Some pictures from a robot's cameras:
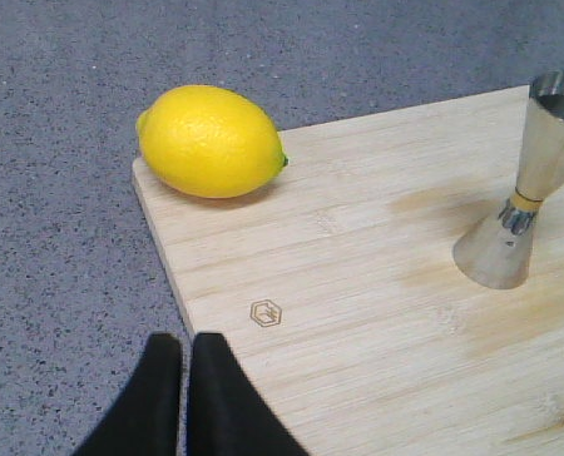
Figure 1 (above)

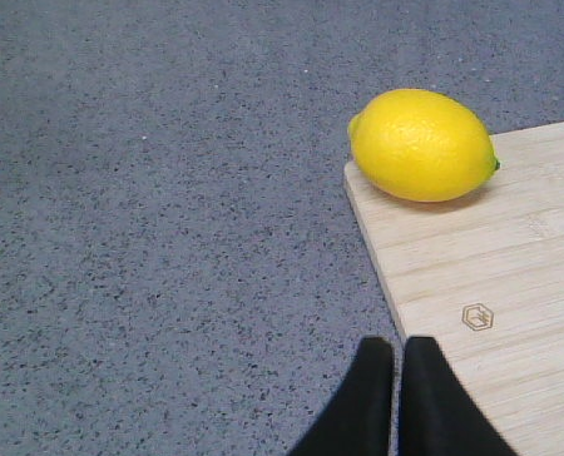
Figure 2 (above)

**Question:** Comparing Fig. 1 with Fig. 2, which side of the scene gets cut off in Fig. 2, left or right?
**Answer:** Right

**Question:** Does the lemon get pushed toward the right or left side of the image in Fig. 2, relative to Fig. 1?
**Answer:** Right

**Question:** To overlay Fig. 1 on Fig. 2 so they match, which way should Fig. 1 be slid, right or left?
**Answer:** Right

